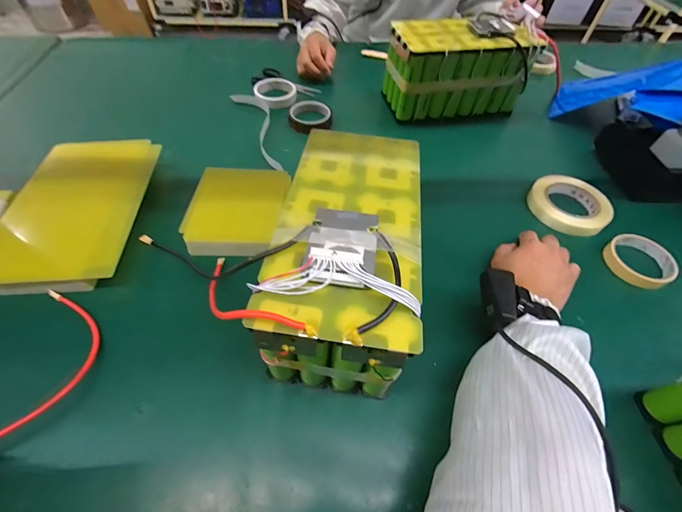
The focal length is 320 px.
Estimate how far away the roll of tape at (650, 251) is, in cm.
47.7
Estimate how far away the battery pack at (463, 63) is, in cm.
66.8
